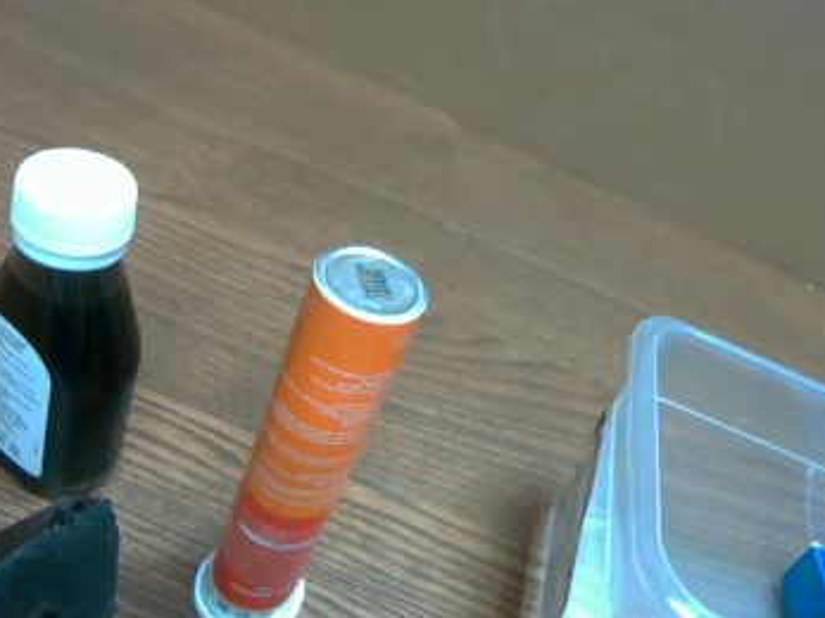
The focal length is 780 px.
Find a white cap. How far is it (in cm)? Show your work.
Position in the image: (77, 186)
Endpoints: (68, 270), (78, 149)
Size in pixels = sqrt((78 - 68)**2 + (270 - 149)**2) = 121 px
Physical size ~ 3.4 cm
Distance = focal length * physical size / size in pixels = 780 * 3.4 / 121 = 21.9 cm
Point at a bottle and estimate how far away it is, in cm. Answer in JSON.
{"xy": [60, 343], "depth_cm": 21.5}
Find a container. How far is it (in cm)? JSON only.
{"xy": [742, 467], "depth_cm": 29.9}
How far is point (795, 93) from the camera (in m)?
0.558
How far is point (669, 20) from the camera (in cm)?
54.7
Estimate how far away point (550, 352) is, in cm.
42.1
